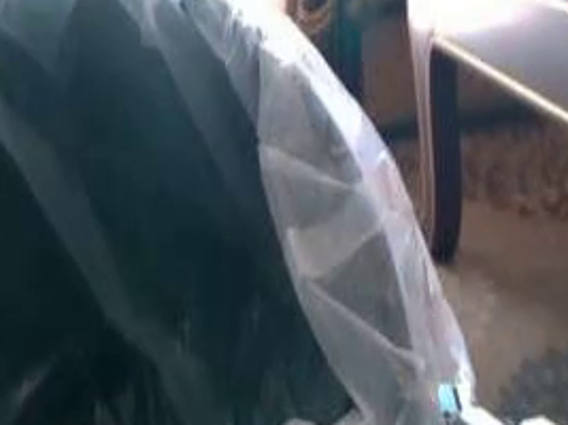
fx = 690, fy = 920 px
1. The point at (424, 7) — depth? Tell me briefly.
44.0 inches from the camera.
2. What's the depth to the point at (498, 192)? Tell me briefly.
Maybe 55.8 inches.
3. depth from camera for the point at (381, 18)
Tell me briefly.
61.7 inches from the camera.
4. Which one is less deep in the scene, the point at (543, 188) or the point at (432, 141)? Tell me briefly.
The point at (432, 141) is closer.
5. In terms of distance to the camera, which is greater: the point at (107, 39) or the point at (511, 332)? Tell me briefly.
My answer is the point at (511, 332).
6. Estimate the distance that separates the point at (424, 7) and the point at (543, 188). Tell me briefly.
approx 19.4 inches
